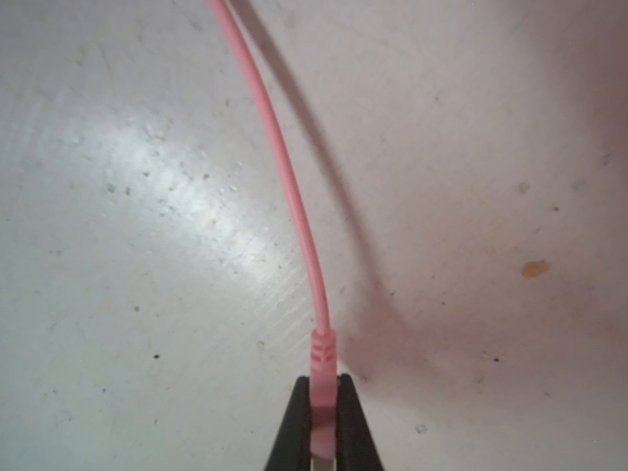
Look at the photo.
Operator: Report the depth value at pixel column 124, row 357. A rough figure will do.
Robot: 13 cm.
Operator: Which one is farther, camera-wise: pixel column 209, row 384 or pixel column 517, row 335?
Robot: Pixel column 209, row 384.
Operator: camera to pixel column 425, row 154 distance pls
A rough figure will do.
Robot: 8 cm.
Operator: Give me the direct distance from pixel column 517, row 335 to pixel column 83, row 6. A rough figure will do.
Robot: 17 cm.
Operator: Compute the depth of pixel column 35, row 55 in camera coordinates. A rough figure will do.
Robot: 9 cm.
Operator: Compute the depth of pixel column 83, row 6 in camera coordinates. A rough figure will do.
Robot: 8 cm.
